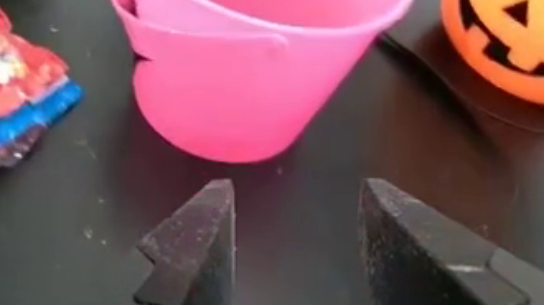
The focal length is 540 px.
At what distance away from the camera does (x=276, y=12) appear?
1.128 feet

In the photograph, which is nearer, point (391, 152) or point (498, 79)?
point (391, 152)

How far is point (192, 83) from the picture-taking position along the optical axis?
24.5 centimetres

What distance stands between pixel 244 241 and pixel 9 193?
11.9 centimetres

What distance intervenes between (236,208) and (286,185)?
0.034 meters

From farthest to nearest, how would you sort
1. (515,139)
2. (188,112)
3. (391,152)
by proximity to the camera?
(515,139) > (391,152) > (188,112)

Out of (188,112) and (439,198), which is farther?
(439,198)

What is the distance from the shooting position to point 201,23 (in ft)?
0.692

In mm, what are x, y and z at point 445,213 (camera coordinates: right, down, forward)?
(104, 36, 329)

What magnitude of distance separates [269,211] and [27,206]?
12.4 cm

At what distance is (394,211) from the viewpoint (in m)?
0.090

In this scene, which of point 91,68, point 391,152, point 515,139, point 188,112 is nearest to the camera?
point 188,112

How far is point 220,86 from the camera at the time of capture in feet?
0.786

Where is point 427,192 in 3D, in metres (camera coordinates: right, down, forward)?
(0.095, 0.024, 0.335)

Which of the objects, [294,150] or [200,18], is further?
[294,150]

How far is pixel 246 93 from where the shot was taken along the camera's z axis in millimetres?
243

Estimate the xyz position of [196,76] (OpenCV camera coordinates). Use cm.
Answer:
(-3.4, -3.4, 23.9)

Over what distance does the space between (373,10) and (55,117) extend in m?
0.183

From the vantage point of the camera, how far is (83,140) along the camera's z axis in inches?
11.32

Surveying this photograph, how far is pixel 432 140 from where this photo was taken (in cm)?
36.4

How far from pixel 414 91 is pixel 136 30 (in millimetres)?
228

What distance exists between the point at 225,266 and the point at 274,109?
0.582 feet

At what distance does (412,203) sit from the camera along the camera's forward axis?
0.094 m
